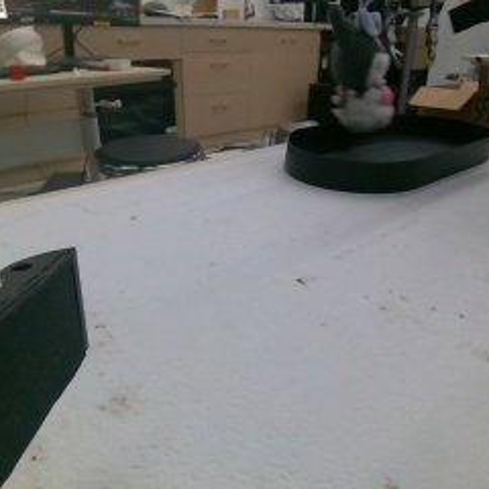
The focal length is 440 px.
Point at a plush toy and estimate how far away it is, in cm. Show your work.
Location: (363, 98)
Edges: (333, 67), (388, 65)
Size in pixels = sqrt((388 - 333)**2 + (67 - 65)**2) = 55 px
Physical size ~ 6.3 cm
Depth = focal length * physical size / size in pixels = 440 * 6.3 / 55 = 50.4 cm
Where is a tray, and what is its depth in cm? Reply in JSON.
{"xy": [398, 166], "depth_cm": 40.1}
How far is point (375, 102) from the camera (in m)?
0.53
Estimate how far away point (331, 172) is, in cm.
40.9
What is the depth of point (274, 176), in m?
0.45
